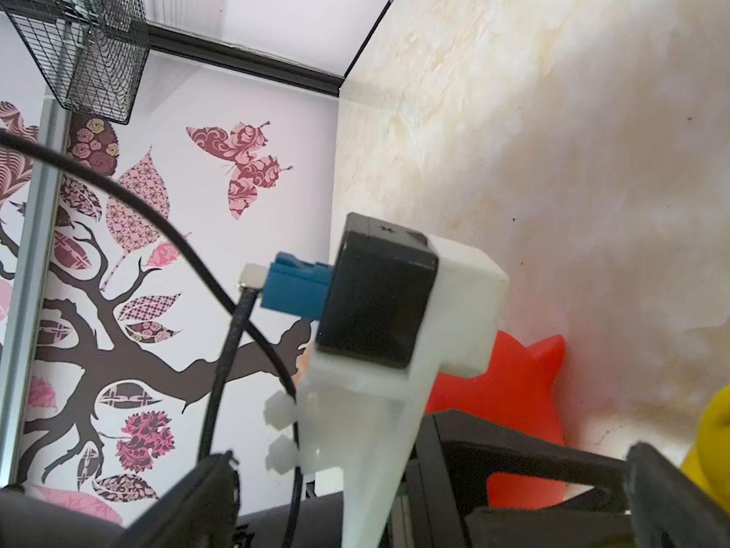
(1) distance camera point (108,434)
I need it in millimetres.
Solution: It's roughly 757 millimeters from the lens.
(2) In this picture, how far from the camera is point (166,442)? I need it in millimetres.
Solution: Somewhere near 780 millimeters.
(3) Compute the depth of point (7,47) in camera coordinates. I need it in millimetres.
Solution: I'd say 721 millimeters.
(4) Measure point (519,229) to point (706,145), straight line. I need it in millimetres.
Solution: 135 millimeters
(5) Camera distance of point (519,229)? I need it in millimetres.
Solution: It's 294 millimeters away.
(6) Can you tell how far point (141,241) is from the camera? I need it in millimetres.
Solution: The camera is 779 millimeters from point (141,241).
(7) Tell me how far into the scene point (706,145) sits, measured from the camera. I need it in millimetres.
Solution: Roughly 167 millimeters.
